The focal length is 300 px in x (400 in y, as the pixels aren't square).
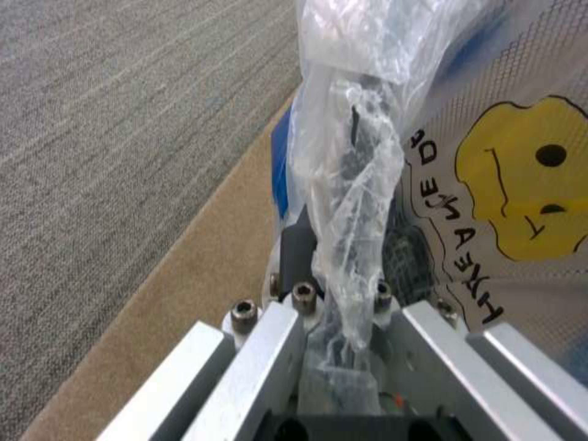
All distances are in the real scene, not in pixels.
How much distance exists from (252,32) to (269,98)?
226 mm

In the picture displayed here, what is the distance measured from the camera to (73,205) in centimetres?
45.0

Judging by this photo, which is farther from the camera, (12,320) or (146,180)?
(146,180)

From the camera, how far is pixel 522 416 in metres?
0.06

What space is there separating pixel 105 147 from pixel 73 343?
263mm

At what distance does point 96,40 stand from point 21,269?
42.2 centimetres

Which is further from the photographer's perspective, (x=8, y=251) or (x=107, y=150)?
(x=107, y=150)

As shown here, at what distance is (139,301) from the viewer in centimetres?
41.2

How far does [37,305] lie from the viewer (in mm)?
376

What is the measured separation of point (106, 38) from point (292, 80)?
1.427 ft

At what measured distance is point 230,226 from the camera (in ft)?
1.68

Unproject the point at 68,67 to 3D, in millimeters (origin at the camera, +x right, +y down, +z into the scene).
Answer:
(-440, -227, 571)

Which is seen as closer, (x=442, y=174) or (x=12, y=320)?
(x=442, y=174)

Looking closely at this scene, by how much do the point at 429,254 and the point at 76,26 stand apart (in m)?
0.77

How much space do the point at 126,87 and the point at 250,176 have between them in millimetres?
289

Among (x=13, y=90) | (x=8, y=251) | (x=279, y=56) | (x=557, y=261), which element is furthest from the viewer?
(x=279, y=56)

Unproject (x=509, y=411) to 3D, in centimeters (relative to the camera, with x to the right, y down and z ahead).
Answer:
(4.4, 2.9, 6.1)

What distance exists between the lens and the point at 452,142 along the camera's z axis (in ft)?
0.67

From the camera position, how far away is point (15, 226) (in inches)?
16.13

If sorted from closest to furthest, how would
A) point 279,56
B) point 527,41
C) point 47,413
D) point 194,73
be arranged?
point 527,41, point 47,413, point 194,73, point 279,56

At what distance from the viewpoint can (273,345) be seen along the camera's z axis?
8.0 centimetres

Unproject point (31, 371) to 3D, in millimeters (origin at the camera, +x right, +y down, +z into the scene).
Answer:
(-310, 132, 345)

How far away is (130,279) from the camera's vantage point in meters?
0.43
